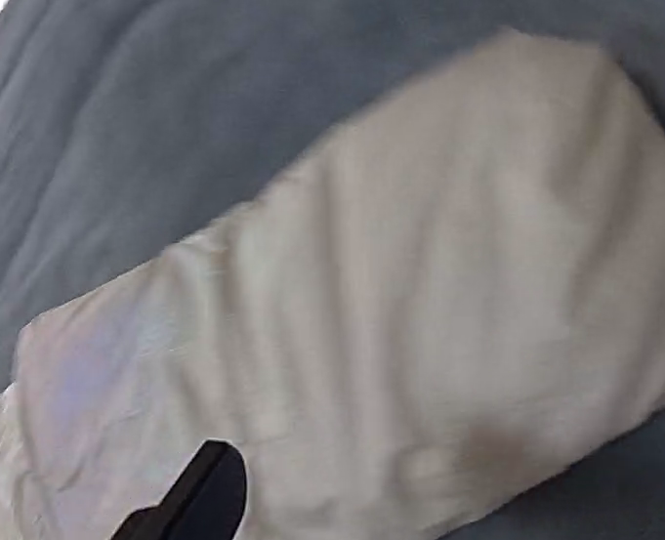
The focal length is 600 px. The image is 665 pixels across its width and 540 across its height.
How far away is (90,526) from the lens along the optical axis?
0.909 feet

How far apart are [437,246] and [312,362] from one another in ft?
0.205

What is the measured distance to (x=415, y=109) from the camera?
0.655 ft

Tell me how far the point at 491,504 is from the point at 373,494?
4.0cm

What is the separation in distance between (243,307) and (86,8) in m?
0.503

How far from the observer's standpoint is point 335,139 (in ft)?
0.740

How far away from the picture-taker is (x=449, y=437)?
0.170 meters

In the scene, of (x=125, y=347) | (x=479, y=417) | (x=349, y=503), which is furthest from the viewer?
(x=125, y=347)

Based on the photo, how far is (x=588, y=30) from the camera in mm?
200

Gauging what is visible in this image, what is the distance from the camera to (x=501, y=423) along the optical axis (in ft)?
0.524

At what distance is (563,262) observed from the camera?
0.496 ft

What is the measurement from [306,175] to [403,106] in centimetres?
5.0

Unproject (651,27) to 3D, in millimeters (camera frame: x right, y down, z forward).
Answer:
(112, -91, 184)

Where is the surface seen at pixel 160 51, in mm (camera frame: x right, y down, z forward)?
(-130, -156, 405)

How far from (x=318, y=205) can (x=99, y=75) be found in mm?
363

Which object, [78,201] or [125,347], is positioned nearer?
[125,347]

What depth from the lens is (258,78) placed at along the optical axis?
30.8 cm

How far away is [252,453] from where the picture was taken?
0.222 metres

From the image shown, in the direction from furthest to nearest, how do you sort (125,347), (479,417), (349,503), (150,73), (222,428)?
(150,73) → (125,347) → (222,428) → (349,503) → (479,417)

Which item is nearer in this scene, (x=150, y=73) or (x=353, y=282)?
(x=353, y=282)

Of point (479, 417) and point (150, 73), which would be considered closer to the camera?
point (479, 417)

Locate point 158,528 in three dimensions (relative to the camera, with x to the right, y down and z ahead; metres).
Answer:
(-0.029, 0.039, 0.085)

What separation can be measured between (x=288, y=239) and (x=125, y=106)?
0.259 meters
